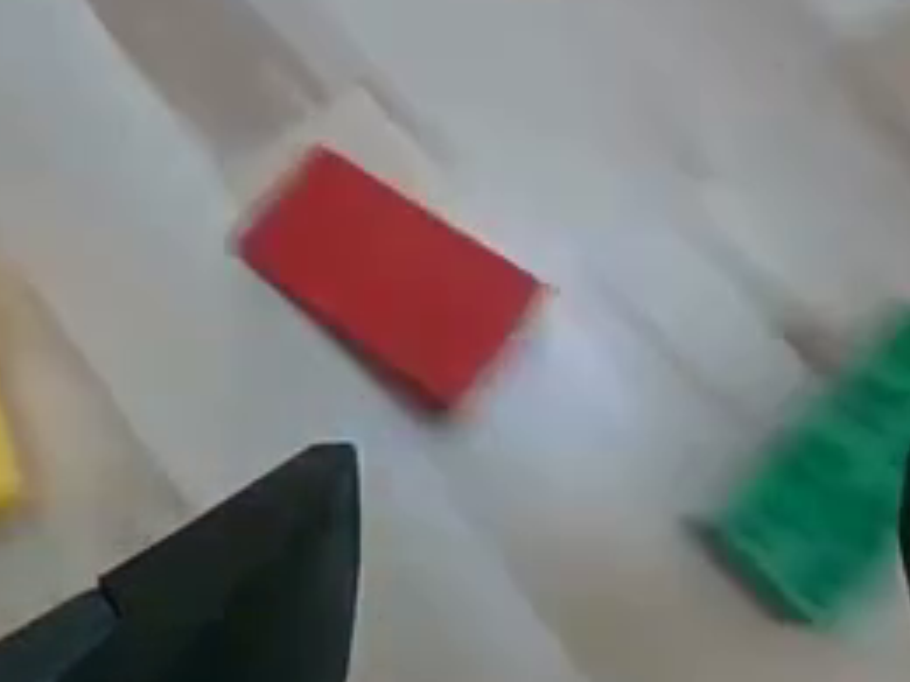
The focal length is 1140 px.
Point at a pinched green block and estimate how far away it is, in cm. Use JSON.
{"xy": [803, 536], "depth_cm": 21.9}
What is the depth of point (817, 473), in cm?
22.1
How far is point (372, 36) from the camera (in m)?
0.252
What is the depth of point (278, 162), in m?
0.245
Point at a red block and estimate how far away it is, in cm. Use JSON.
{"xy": [390, 278], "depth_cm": 22.6}
